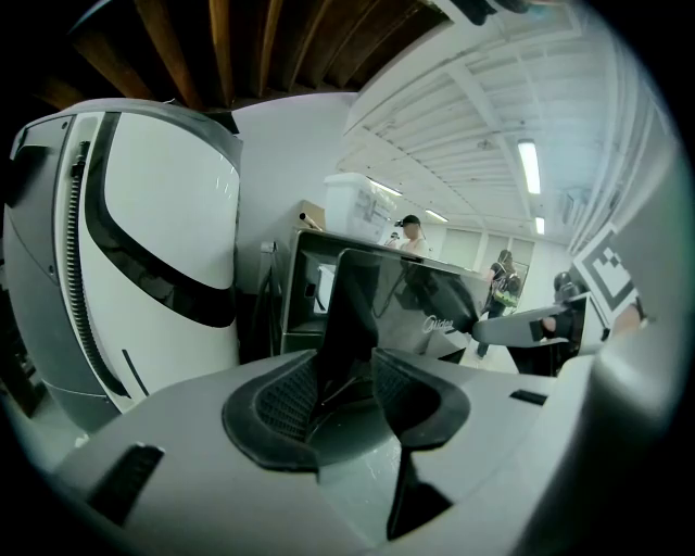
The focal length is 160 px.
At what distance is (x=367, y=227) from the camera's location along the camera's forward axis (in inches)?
11.38

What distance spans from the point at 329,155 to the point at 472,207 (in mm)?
4086

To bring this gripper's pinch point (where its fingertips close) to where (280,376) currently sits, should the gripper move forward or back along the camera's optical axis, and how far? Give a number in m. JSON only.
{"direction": "back", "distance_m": 0.036}

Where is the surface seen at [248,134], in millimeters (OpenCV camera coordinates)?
(-795, -1147, 967)

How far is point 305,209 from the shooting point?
140.1 cm

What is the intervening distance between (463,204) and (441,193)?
0.770 m

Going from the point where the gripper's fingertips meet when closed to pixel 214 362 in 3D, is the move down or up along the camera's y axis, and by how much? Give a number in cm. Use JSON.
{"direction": "down", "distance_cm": 15.4}

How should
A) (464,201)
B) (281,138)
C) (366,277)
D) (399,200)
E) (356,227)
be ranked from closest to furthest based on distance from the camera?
(366,277) < (356,227) < (281,138) < (464,201) < (399,200)

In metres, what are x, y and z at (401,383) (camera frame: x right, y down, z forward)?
(0.031, 0.061, 0.078)

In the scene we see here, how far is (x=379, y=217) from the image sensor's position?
309 millimetres

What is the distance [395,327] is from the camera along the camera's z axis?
120 mm

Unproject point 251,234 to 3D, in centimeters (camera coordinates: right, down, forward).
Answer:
(-83.2, -35.8, 130.6)

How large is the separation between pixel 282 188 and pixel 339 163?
2.539m

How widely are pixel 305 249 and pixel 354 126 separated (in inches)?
93.82

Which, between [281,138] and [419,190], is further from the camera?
[419,190]

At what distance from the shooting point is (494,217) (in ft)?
11.241

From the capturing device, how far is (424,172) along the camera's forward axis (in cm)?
271.2

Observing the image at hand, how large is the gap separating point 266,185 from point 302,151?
0.465 meters

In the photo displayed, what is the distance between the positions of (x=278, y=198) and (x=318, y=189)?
41.8 centimetres

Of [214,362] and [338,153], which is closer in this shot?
[214,362]

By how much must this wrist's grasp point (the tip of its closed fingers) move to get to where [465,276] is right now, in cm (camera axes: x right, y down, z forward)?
(10.8, -5.2, 2.9)

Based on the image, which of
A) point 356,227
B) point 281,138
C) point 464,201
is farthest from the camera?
point 464,201

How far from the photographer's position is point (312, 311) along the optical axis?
0.741 feet

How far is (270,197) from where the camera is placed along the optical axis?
1.288 m

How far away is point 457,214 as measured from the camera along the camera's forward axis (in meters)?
4.212

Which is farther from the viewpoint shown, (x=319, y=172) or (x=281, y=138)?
(x=319, y=172)

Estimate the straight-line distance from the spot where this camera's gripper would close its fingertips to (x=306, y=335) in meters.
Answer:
0.121
